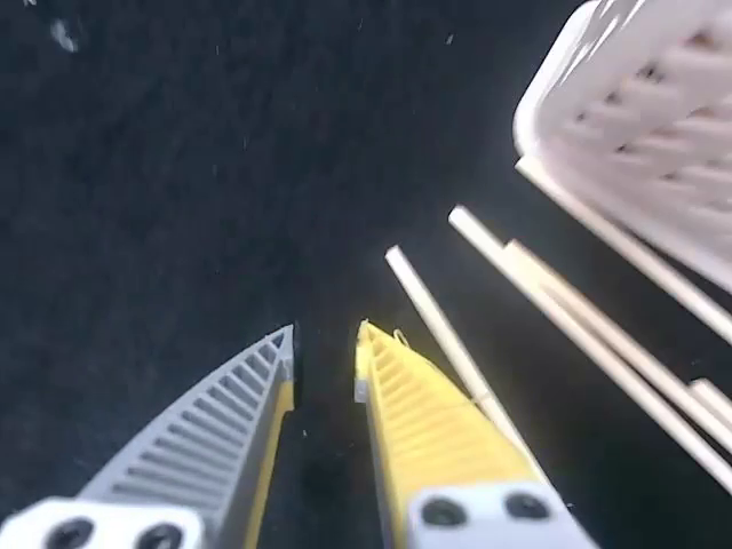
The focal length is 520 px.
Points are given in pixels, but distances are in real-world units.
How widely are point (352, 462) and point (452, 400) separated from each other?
8.2 cm

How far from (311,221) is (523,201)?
74 mm

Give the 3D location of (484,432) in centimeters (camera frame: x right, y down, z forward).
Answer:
(2.3, 2.9, 9.2)

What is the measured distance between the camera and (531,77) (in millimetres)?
186

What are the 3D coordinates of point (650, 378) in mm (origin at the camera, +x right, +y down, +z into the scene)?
(103, 38, 181)

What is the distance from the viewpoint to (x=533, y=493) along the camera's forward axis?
7.7 cm

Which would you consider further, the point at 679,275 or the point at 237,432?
the point at 679,275

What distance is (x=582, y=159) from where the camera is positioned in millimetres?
170

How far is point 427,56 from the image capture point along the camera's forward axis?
184mm

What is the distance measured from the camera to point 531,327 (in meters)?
0.179

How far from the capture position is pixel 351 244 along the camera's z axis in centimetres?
17.6

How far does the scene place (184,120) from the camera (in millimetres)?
175

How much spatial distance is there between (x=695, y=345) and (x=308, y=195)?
0.482 ft

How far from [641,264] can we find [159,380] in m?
0.169

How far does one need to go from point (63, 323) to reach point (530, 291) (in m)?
0.154

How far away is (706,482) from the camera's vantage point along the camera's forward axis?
0.593 feet

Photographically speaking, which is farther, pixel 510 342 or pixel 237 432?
pixel 510 342

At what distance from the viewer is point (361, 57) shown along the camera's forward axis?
0.182 m

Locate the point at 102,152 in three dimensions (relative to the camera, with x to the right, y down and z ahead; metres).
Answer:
(-0.083, -0.038, 0.172)

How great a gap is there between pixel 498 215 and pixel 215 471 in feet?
0.433
